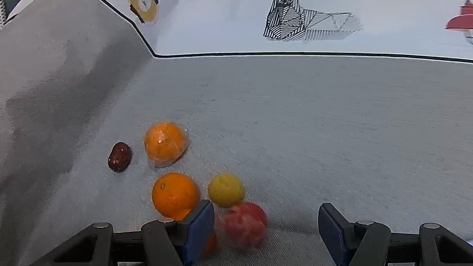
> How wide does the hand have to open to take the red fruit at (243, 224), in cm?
roughly 3.1 cm
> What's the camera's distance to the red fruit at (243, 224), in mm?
roughly 191 mm
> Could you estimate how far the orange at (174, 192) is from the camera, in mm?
roughly 219 mm
